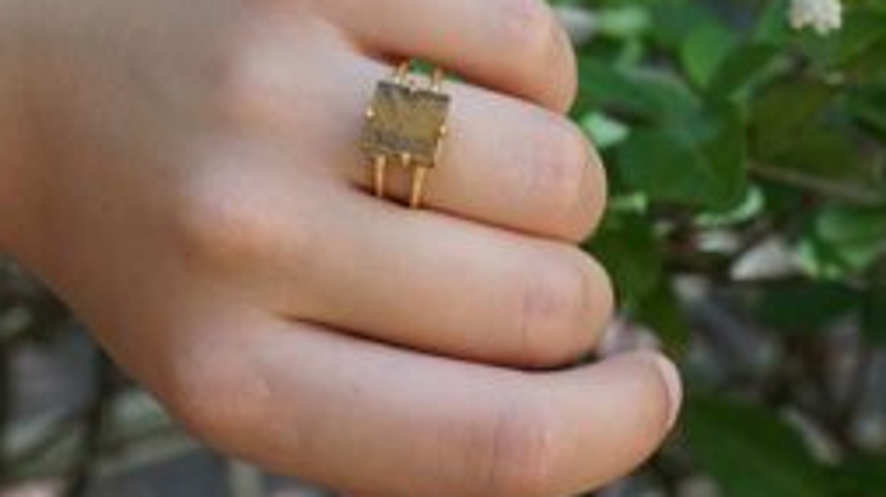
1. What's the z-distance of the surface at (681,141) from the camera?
I'd estimate 60.2 cm.
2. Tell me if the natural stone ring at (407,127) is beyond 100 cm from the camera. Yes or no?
no
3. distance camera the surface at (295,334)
Looks like 48.3 cm.
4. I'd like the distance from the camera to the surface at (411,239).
I'd say 48.1 cm.
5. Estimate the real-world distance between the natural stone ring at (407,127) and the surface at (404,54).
Roughly 2.0 cm.
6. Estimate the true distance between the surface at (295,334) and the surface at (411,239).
About 2.0 cm, straight-line.
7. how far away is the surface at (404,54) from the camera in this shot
49.9 cm from the camera.
